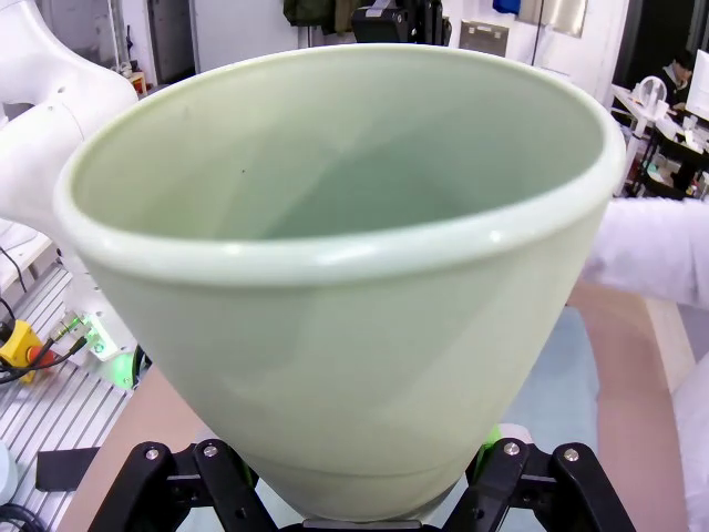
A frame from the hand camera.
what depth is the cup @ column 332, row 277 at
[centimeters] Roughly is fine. about 4 cm
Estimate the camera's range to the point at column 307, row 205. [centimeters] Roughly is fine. about 13 cm
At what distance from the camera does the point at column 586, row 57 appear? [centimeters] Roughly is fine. about 277 cm
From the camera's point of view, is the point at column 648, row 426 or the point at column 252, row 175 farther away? the point at column 648, row 426
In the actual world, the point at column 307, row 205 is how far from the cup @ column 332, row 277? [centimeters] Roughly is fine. about 9 cm
